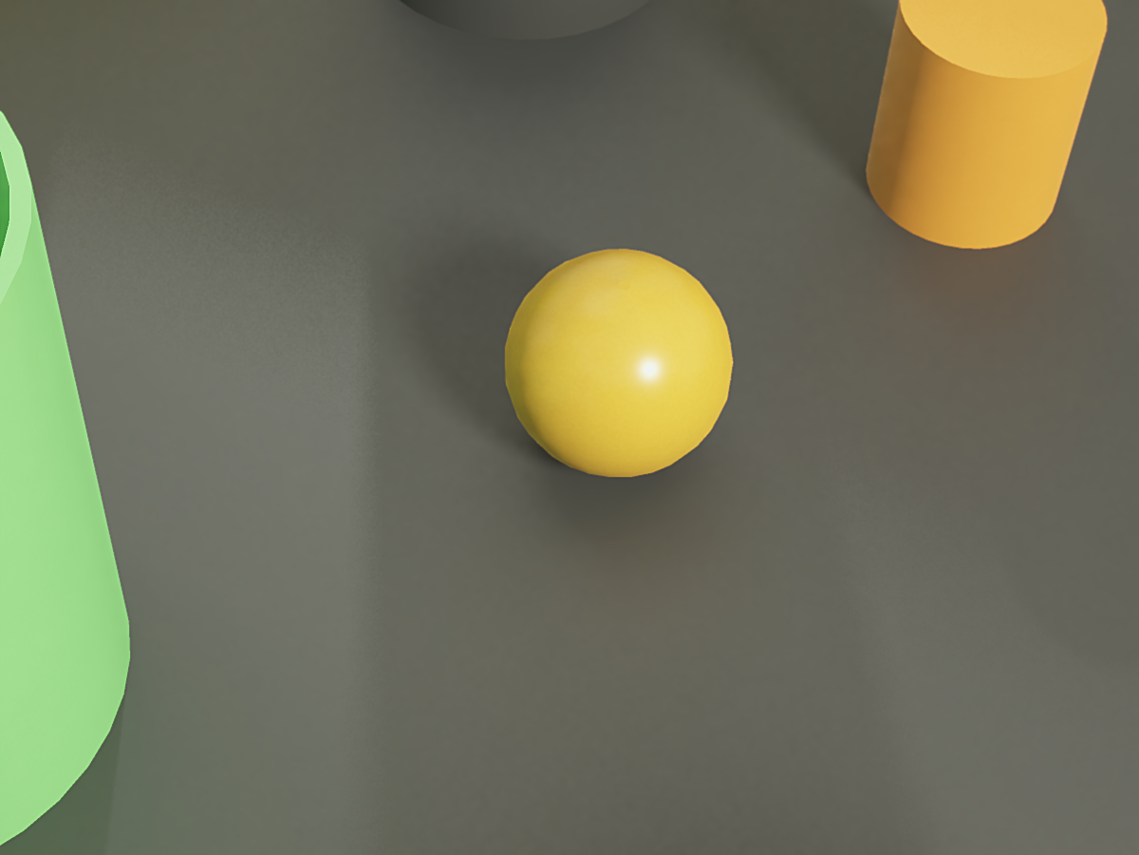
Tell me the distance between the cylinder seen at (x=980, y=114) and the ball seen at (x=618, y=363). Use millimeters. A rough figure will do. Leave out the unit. 100
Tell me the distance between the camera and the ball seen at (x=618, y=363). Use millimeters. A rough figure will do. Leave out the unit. 381
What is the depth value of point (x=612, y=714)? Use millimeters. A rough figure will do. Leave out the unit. 379
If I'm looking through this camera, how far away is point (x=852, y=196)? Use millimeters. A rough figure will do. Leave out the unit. 464
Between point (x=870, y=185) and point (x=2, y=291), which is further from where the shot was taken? point (x=870, y=185)
